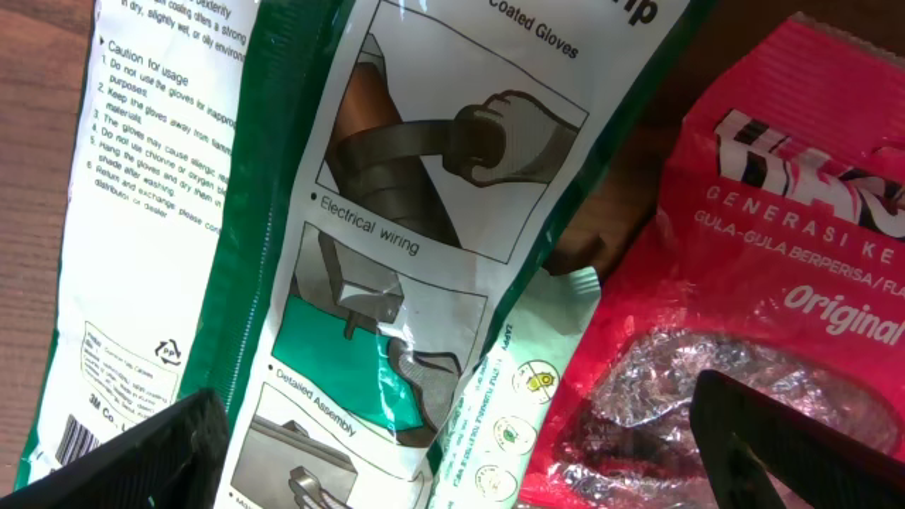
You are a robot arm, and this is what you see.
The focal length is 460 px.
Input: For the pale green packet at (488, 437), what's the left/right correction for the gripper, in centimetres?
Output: Right 1.2 centimetres
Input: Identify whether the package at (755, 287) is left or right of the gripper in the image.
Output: Right
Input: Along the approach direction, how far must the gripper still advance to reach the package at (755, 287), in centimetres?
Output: 2.6 centimetres
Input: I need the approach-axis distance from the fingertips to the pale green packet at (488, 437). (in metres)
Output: 0.026 metres
